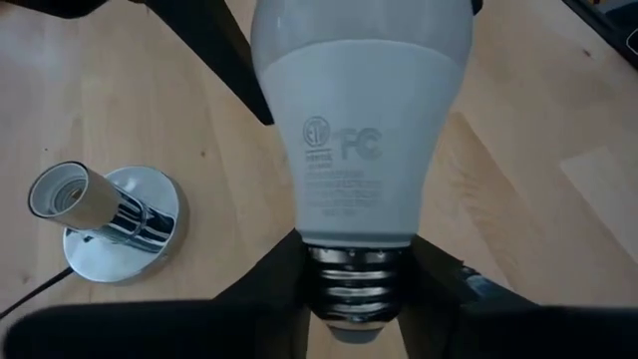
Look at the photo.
- point <495, 200> range from camera (millimeters): 252
- line length point <140, 73> to point <256, 220> (millimeters): 227
- point <136, 168> camera distance (millimeters): 276
- point <254, 145> depth value (millimeters): 297
